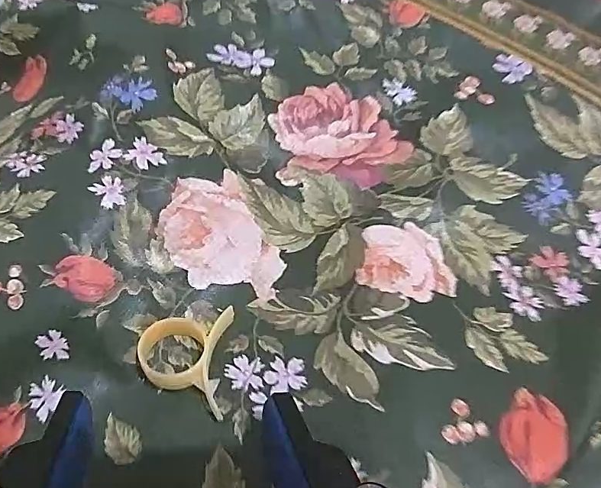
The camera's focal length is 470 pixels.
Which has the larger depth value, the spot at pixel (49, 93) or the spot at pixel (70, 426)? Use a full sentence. Of the pair the spot at pixel (49, 93) and the spot at pixel (70, 426), the one farther out is the spot at pixel (49, 93).
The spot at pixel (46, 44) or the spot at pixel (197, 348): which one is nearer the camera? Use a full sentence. Checking the spot at pixel (46, 44) against the spot at pixel (197, 348), the one with less depth is the spot at pixel (197, 348).
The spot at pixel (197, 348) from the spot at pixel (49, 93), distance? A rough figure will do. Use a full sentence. Going straight from the spot at pixel (197, 348) to the spot at pixel (49, 93) covers 141 mm.
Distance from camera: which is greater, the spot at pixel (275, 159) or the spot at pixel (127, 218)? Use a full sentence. Between the spot at pixel (275, 159) and the spot at pixel (127, 218), the more distant from the lens is the spot at pixel (275, 159).
